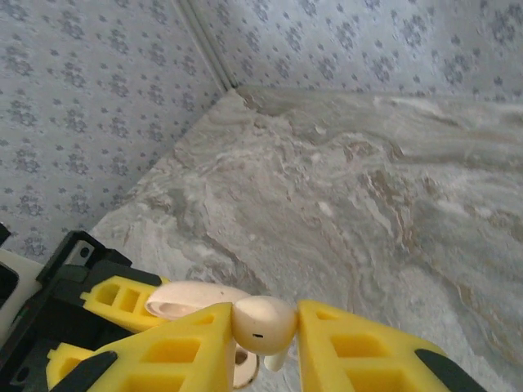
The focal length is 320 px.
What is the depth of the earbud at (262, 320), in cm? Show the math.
Real size ~ 1.5 cm
Endpoints: (251, 351), (272, 297)
Apparent size = sqrt((272 - 251)**2 + (351 - 297)**2) = 58 px
Distance = focal length * real size / apparent size = 320 * 1.5 / 58 = 8.3 cm
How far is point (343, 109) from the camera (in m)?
0.583
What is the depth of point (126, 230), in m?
0.597
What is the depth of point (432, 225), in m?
0.374
